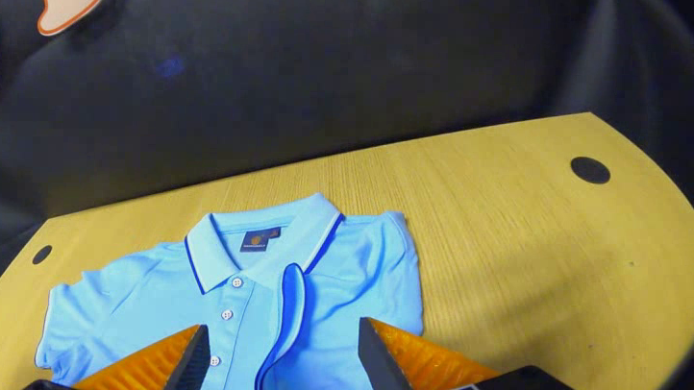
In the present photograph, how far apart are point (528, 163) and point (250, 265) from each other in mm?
336

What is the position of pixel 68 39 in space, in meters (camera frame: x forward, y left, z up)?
(0.216, 0.335, 0.235)

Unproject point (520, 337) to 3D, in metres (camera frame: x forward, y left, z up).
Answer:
(0.172, -0.132, -0.111)

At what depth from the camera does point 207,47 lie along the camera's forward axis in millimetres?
283

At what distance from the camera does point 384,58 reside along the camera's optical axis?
331 millimetres

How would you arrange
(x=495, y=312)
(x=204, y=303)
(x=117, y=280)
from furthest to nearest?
(x=117, y=280)
(x=204, y=303)
(x=495, y=312)

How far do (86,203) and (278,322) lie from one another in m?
0.429

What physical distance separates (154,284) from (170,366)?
0.213 m

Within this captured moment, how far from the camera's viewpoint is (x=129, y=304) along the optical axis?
0.773ft

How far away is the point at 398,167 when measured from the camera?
0.362 meters

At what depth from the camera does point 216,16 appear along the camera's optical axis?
0.859 ft

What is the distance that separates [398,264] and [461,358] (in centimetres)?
13.3

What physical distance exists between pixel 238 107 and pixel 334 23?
0.534ft

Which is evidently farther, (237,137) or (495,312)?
(237,137)

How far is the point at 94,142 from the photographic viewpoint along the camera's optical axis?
325 millimetres

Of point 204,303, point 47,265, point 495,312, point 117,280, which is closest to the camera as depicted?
point 495,312

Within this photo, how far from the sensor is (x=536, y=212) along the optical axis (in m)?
0.263

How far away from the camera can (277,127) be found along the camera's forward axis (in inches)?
14.52

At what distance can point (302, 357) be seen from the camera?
0.180 meters

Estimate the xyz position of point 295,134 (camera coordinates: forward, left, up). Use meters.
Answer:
(0.379, 0.063, 0.088)

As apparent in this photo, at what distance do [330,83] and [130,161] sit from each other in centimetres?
31.0

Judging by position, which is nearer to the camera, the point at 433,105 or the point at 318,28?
the point at 318,28

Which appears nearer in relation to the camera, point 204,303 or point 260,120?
point 204,303
